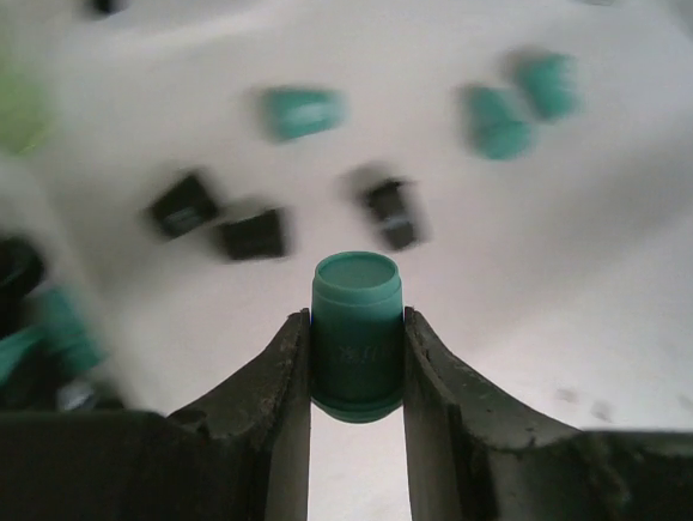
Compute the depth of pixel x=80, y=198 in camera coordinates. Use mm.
286 mm.
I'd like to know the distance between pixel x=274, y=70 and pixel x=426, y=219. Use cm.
14.8 cm.
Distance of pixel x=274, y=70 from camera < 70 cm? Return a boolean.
True
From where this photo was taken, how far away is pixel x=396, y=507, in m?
0.288 m.
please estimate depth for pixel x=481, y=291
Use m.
0.320 m.
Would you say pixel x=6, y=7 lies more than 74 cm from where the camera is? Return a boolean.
False
